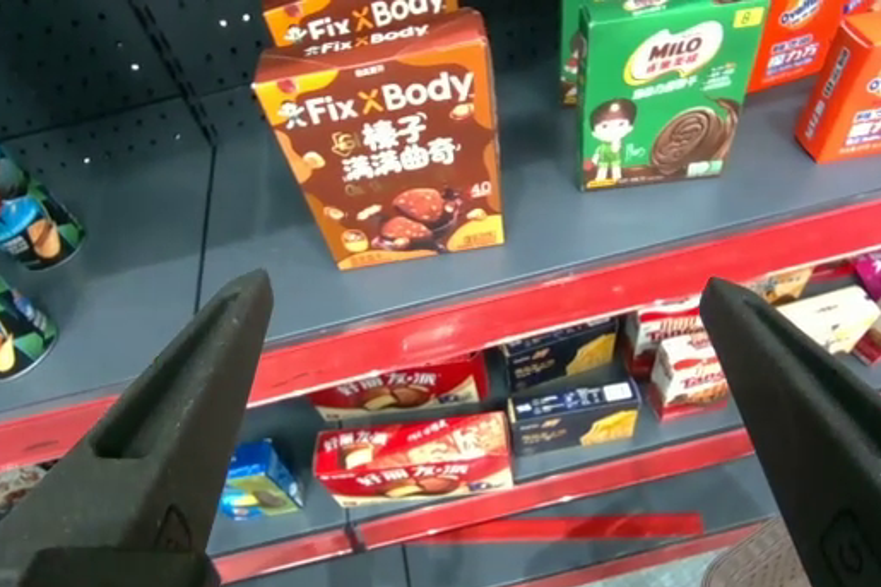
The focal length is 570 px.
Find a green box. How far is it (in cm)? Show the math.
Position in the image: (657, 86)
Edges: (577, 98), (746, 89)
Size in pixels = √((746 − 577)² + (98 − 89)²) = 169 px
Physical size ≈ 11.8 cm
Distance = focal length × physical size ÷ size in pixels = 570 × 11.8 ÷ 169 = 39.8 cm
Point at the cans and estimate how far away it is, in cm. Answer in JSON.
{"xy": [0, 189], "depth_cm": 45.5}
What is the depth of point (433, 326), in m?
0.416
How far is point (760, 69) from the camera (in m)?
0.495
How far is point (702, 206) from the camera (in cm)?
43.8
